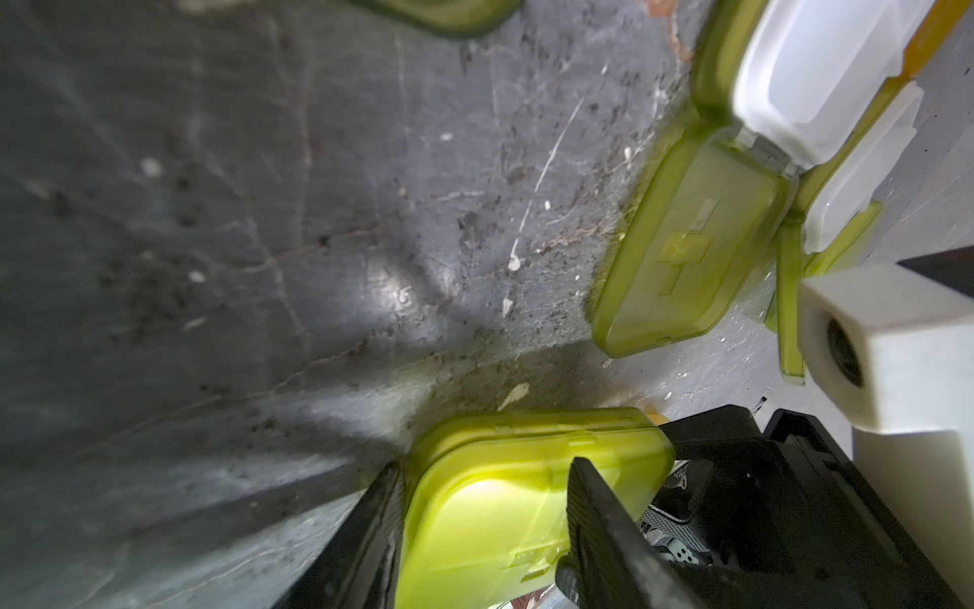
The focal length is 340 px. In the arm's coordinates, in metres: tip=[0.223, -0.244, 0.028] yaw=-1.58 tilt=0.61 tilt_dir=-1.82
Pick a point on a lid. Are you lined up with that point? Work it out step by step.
Lid: pixel (500, 506)
Where the gripper would land if lowered vertically: (486, 484)
Offset right in the image ≈ 0.001 m
Offset up in the image ≈ -0.003 m
Image right, in the arm's axes = (cos(yaw), sin(yaw)) = (cos(-1.58), sin(-1.58)) = (-0.009, -1.000)
Image up, in the arm's axes = (-sin(yaw), cos(yaw)) = (1.000, -0.009)
Move = offset right × image right + offset up × image up = 0.001 × (-0.009, -1.000) + (-0.003) × (1.000, -0.009) = (-0.003, -0.001) m
Target = tip + move = (0.223, -0.244) + (-0.003, -0.001) = (0.220, -0.245) m
Distance to move = √((-0.003)² + (-0.001)²) = 0.003 m
Lined up (within 0.02 m)? 0.003 < 0.02, so yes
